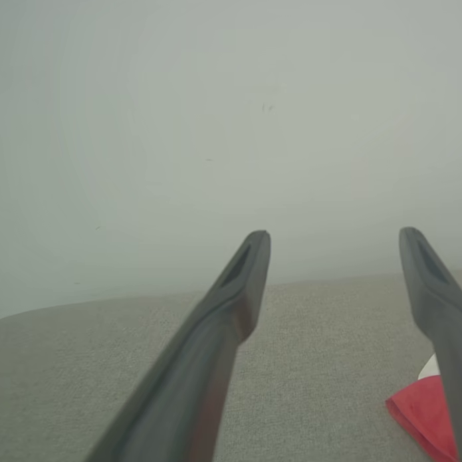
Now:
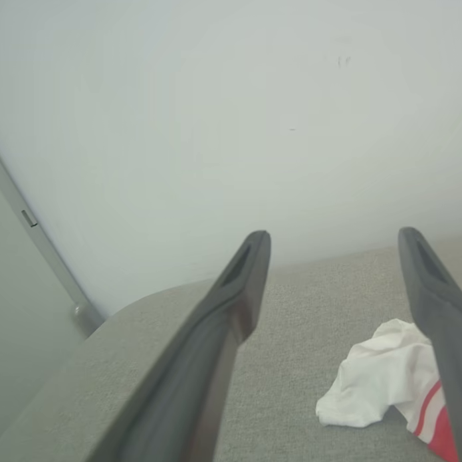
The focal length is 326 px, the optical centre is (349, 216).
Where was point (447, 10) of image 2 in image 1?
[361, 84]
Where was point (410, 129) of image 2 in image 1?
[320, 178]
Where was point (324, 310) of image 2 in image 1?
hidden
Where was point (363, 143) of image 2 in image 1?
[276, 183]
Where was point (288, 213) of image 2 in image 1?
[191, 240]
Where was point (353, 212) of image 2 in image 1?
hidden
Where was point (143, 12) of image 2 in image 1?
[68, 21]
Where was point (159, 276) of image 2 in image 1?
[31, 294]
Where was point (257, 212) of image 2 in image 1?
[158, 236]
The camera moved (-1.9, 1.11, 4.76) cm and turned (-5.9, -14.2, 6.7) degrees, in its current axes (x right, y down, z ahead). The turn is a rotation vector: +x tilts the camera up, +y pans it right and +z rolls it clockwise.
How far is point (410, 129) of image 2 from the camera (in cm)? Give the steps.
In image 1: (320, 178)
Lens distortion: small
Corrected for the turn = (320, 178) rotated by (5.9, 14.2, -6.7) degrees = (395, 142)
Parallax in x = 395 − 410 = -15 px
Pixels from centre = 395 − 349 = 46 px
Depth = (focal length × move right − pixels from centre × move ahead) ÷ parallax = (326 × (-1.9) − 46 × 4.76) ÷ (-15) = (-619.4 − 218.96) ÷ (-15) = -838.36 ÷ (-15) = 55.9 cm
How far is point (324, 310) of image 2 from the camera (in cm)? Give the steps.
In image 1: hidden, so can't triangulate
Estimated depth ≈ 34.8 cm
